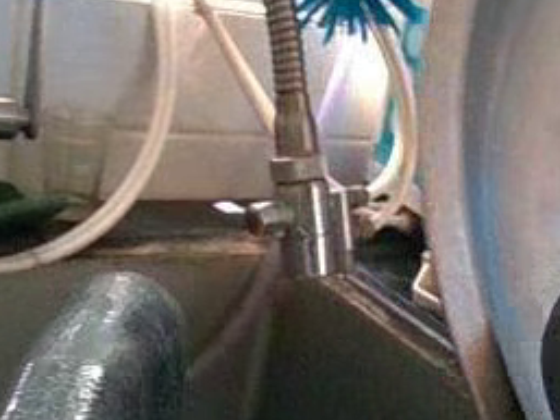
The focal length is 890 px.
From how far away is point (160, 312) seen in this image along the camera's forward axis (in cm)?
9.2

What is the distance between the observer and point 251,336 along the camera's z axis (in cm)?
53.8

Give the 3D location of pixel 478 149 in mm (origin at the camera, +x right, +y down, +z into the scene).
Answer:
(30, -9, 129)

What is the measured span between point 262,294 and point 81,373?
45.9cm

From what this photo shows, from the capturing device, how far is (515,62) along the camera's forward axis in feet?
0.465

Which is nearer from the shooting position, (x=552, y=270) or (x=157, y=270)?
(x=552, y=270)

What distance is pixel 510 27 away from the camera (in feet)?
0.463

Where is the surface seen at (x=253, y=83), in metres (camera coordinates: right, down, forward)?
(-0.015, -0.068, 0.479)

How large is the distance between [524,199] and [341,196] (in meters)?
0.231

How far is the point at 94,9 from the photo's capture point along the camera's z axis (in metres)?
0.493

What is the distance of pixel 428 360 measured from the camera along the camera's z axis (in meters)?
0.421

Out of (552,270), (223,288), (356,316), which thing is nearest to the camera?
(552,270)

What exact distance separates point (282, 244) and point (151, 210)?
0.620ft

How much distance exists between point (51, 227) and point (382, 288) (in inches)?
7.29

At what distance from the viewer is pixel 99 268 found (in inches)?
18.93

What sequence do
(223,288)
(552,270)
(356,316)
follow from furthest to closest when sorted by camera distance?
(223,288)
(356,316)
(552,270)

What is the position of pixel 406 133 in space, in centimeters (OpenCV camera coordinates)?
(6.1, -3.6, 41.9)

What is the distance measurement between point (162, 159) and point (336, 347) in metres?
0.161

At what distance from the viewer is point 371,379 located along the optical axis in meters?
0.455

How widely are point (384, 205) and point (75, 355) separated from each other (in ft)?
1.118

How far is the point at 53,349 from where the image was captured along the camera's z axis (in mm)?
78
